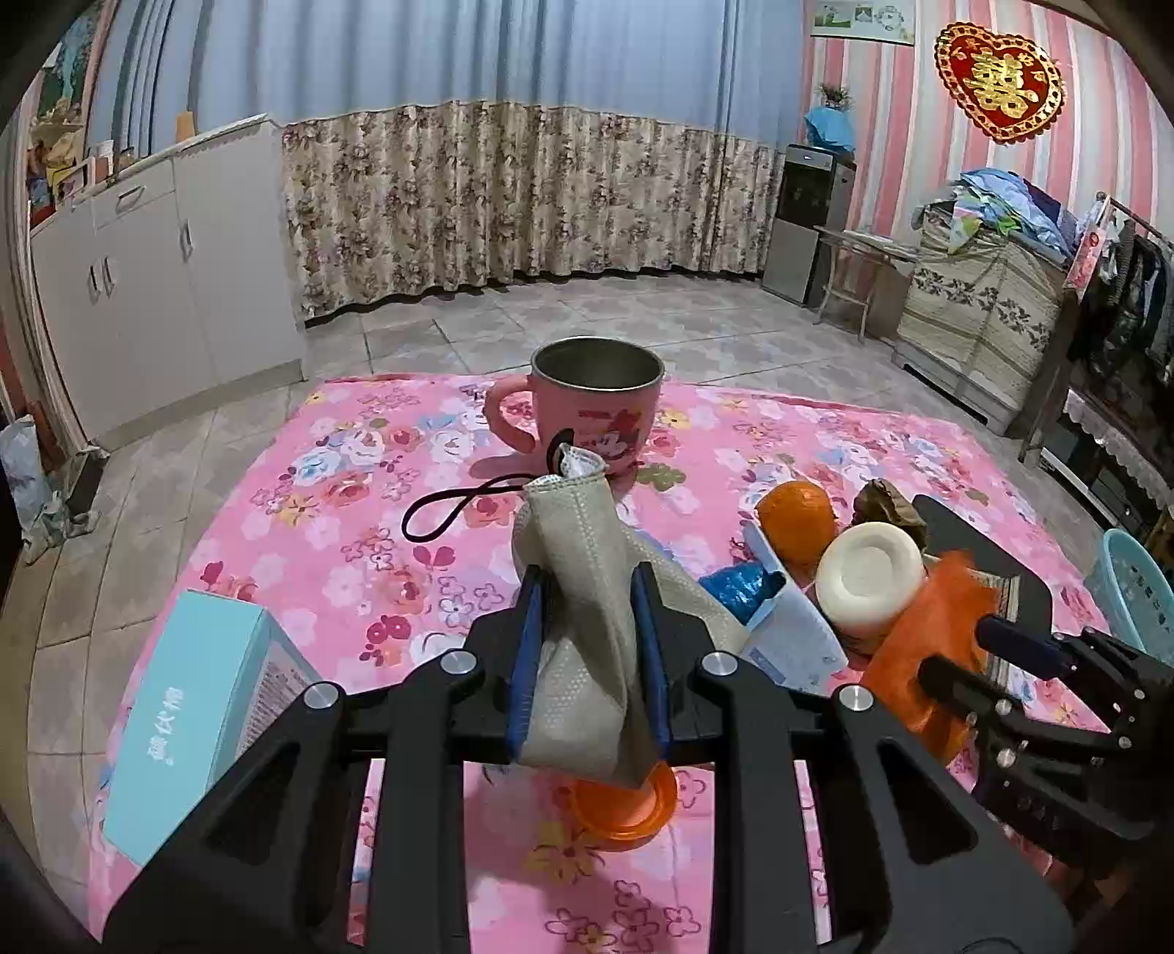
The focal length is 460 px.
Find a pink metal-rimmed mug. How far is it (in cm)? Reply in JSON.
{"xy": [596, 411], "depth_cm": 24.3}
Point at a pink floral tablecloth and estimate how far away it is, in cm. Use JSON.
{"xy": [353, 499], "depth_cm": 25.5}
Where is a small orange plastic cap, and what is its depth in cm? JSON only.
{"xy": [626, 804], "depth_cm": 13.2}
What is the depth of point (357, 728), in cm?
6.2
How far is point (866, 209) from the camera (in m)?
2.069
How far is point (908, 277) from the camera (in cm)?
187.6
